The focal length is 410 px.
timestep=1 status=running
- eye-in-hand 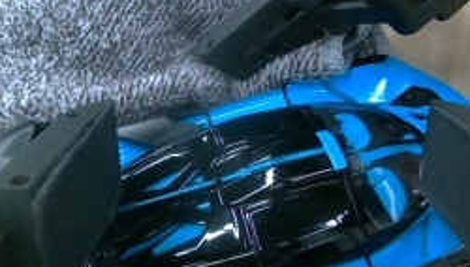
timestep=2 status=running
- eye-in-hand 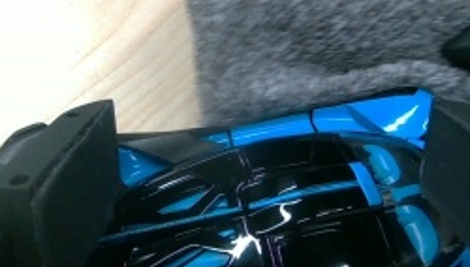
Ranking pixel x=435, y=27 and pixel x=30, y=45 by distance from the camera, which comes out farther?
Pixel x=30, y=45
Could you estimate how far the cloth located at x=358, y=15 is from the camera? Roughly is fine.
About 13 centimeters
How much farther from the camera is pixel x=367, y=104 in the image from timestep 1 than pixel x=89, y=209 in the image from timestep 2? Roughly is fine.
4 centimeters
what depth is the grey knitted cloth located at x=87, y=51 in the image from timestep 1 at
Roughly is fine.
About 11 centimeters
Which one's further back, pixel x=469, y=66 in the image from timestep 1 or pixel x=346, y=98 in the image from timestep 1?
Pixel x=469, y=66 in the image from timestep 1
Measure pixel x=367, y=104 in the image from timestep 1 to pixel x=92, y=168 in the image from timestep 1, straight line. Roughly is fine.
About 8 centimeters
